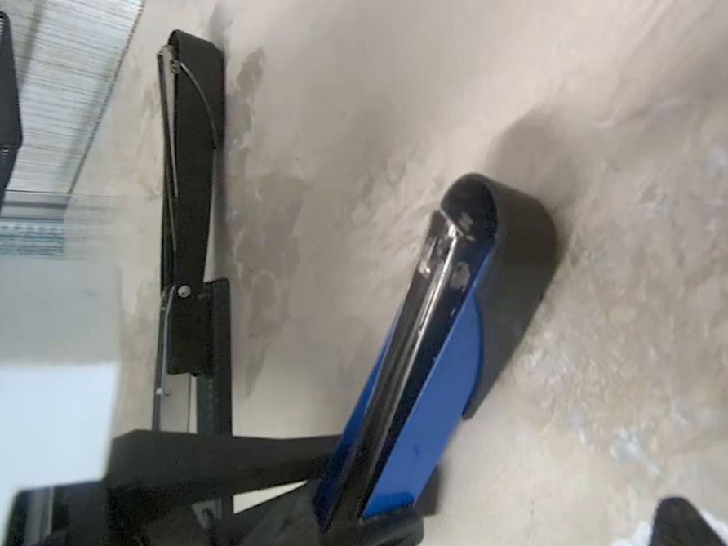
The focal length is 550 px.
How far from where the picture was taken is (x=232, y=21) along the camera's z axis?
342mm

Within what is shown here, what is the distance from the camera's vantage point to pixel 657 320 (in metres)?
0.118

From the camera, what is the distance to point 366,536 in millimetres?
168

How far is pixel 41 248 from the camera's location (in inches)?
35.53

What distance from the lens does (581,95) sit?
0.440 ft

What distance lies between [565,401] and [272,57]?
22.8 cm

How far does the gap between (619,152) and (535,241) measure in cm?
3.0

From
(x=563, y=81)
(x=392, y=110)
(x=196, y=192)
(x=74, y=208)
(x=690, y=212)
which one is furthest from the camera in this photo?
(x=74, y=208)

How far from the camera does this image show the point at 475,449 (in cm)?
17.1

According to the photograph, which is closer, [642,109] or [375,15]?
[642,109]

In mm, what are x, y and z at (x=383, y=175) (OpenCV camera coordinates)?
(9, -35, 211)

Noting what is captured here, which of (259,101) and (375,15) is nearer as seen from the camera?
(375,15)

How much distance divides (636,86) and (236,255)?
0.838ft

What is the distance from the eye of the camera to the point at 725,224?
104mm

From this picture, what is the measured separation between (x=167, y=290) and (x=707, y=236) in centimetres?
29.5

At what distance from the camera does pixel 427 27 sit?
0.187m

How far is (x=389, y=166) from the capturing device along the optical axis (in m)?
0.207

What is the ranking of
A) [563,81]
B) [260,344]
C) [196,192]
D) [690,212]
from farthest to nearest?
[196,192]
[260,344]
[563,81]
[690,212]

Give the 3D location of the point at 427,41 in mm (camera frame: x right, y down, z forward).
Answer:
(23, -76, 187)

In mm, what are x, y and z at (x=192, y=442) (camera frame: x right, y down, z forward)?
(-47, 45, 180)

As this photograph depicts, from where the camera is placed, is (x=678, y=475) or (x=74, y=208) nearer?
(x=678, y=475)

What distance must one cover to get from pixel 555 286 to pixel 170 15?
41.0cm

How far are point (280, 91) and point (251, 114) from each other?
1.40 inches
